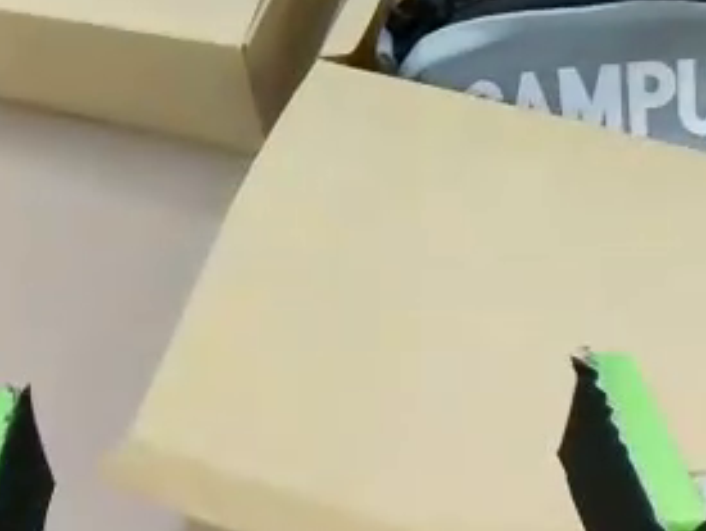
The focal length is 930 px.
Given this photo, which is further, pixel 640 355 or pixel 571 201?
pixel 571 201

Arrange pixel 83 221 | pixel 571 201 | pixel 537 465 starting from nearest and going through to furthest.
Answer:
pixel 537 465, pixel 571 201, pixel 83 221

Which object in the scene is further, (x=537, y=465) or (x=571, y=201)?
(x=571, y=201)

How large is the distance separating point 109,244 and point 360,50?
0.526 feet

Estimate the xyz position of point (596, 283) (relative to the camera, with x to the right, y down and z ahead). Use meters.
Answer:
(0.085, 0.007, 0.318)

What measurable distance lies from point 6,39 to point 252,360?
0.24 metres

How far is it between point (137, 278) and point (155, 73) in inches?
3.92

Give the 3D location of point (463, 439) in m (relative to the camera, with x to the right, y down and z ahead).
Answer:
(0.035, 0.055, 0.287)

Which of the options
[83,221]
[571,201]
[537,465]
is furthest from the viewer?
[83,221]

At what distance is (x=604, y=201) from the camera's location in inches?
13.39

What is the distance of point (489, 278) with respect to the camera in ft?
1.06

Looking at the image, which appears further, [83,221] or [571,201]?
[83,221]

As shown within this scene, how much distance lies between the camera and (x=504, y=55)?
0.39 meters

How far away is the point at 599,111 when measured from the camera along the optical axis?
0.41 meters

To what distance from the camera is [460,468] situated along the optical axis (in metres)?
0.28

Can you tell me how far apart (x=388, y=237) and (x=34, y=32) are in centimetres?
21.6

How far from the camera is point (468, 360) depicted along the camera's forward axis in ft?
1.00

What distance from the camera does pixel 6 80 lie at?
1.559 feet

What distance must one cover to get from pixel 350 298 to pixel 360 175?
5.5cm

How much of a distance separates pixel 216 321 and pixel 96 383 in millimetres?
128

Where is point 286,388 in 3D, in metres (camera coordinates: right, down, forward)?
(-0.021, 0.040, 0.302)

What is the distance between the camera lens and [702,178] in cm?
34.5

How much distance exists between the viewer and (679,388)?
0.29 meters
